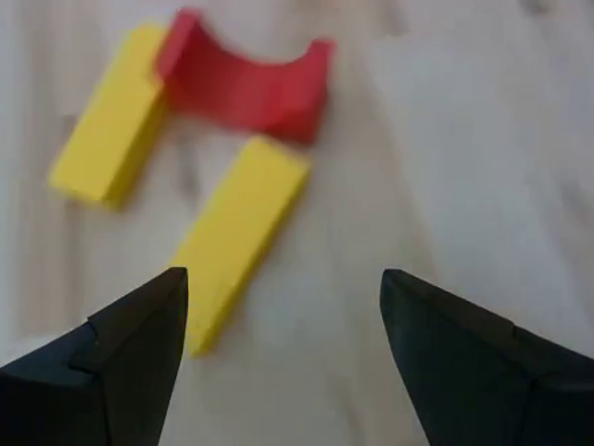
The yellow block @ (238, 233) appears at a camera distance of 14.8cm.
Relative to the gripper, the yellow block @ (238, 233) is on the left.
